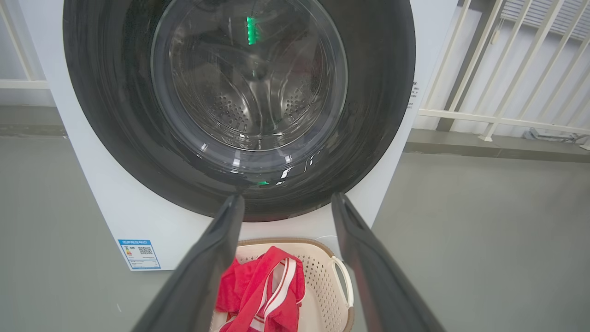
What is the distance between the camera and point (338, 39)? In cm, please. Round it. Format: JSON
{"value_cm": 32}
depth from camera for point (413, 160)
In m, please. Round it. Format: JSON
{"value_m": 1.21}
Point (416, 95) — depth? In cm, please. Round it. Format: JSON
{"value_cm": 39}
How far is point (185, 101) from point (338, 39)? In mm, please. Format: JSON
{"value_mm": 263}
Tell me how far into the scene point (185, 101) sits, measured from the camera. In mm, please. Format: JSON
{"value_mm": 374}
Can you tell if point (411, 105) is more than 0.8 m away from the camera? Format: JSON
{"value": false}
